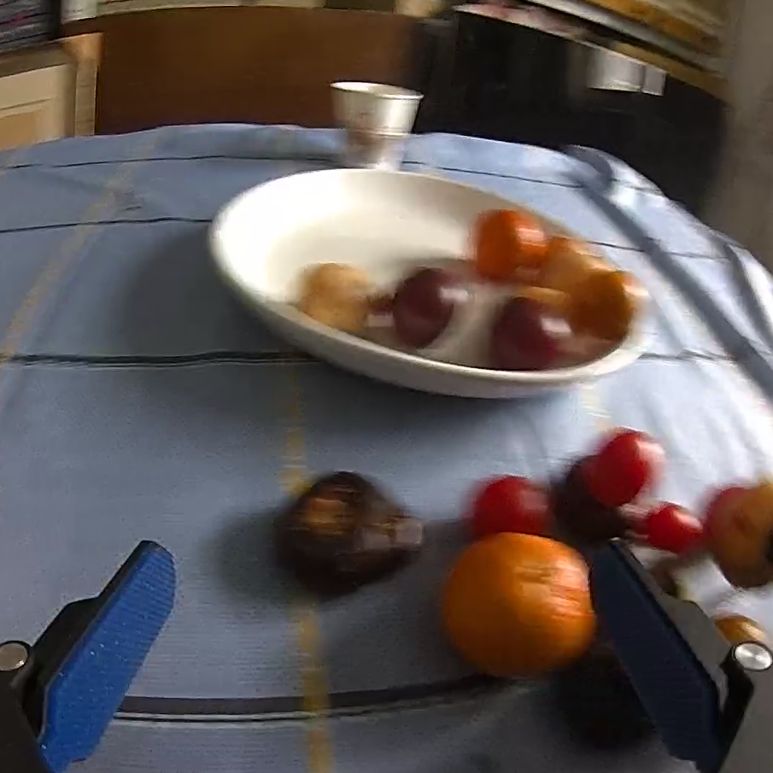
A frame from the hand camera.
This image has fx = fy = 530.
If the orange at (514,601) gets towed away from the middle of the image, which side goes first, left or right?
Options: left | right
right
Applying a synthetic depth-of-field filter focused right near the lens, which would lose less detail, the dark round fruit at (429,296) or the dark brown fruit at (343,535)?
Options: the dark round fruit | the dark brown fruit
the dark brown fruit
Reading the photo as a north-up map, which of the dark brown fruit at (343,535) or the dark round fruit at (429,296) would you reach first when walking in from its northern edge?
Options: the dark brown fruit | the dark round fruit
the dark round fruit
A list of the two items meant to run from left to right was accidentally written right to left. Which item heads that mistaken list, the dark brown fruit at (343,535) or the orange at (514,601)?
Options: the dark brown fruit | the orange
the orange
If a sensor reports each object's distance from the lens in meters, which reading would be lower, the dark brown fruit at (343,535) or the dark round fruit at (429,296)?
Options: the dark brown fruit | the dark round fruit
the dark brown fruit
